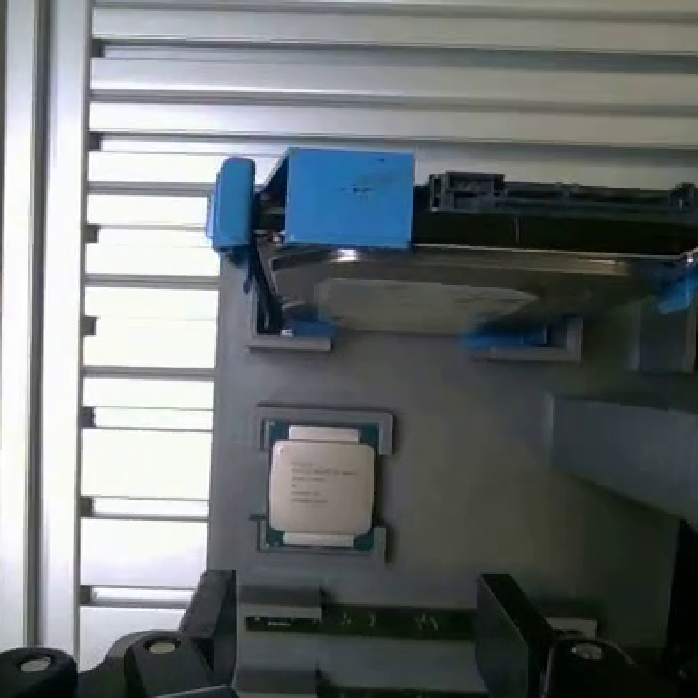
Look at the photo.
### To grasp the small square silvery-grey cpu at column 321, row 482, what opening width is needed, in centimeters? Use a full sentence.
For the small square silvery-grey cpu at column 321, row 482, the width is 4.2 cm.

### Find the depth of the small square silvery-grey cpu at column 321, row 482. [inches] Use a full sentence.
The small square silvery-grey cpu at column 321, row 482 sits 11.2 in from the camera.

